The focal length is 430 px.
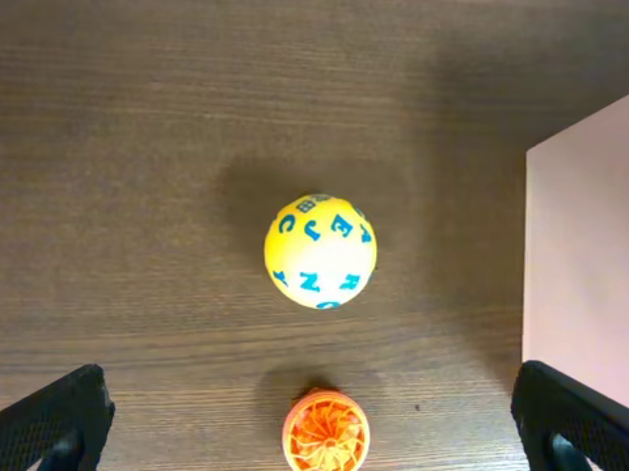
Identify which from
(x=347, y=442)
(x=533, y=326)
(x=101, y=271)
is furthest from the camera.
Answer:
(x=533, y=326)

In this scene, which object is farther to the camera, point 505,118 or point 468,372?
point 505,118

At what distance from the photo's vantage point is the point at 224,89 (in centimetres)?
30.1

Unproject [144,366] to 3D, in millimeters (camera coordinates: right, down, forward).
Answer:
(-107, 83, 268)

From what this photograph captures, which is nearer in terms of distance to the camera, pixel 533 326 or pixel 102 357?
pixel 102 357

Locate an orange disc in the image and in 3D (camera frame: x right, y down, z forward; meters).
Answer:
(325,433), at (0.006, 0.116, 0.247)

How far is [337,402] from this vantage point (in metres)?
0.254

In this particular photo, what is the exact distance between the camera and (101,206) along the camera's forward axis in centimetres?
28.0

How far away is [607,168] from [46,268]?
13.64 inches

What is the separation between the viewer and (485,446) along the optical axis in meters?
0.283

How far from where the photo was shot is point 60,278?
0.270m

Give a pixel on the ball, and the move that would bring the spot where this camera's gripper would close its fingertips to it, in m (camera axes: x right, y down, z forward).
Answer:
(321, 251), offset (0.004, -0.025, 0.129)

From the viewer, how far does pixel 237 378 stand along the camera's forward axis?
0.273 metres

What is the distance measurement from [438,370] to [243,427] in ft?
0.439

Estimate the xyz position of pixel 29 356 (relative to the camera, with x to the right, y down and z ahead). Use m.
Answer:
(-0.176, 0.075, 0.261)

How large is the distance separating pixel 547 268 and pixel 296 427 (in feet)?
0.645

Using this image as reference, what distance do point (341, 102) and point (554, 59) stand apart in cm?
17.8

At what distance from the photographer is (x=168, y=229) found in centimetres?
28.2

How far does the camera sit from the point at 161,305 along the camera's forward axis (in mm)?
274
